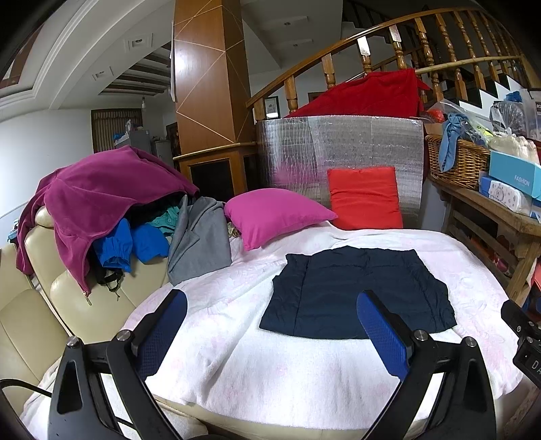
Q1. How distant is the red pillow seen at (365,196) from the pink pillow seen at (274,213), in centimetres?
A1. ~56.2 centimetres.

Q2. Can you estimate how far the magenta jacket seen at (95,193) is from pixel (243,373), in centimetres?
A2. ~65.7 centimetres.

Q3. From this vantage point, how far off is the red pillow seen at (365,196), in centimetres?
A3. ~100.7 centimetres.

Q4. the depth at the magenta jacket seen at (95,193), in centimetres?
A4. ~46.9 centimetres.

